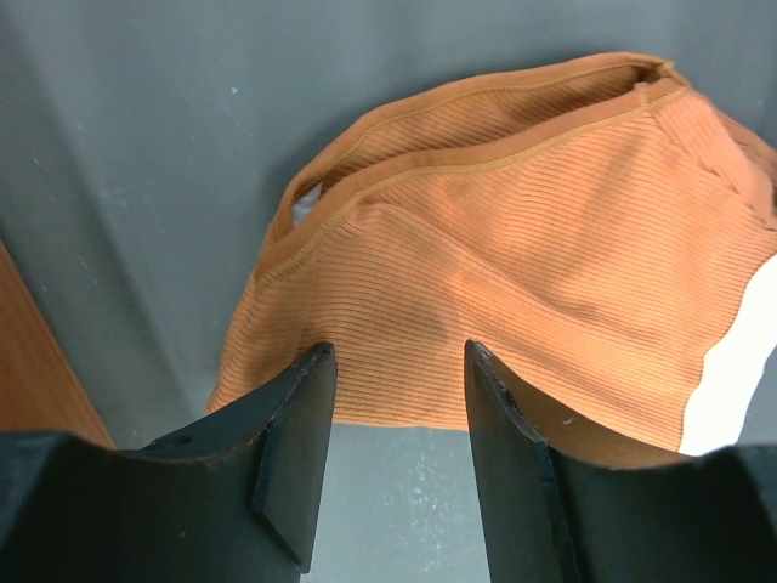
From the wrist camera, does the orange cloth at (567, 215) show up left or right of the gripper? right
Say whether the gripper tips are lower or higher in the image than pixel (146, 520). higher
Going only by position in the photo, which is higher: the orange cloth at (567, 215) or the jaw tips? the orange cloth at (567, 215)
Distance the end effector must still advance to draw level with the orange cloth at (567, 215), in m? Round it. 0.05
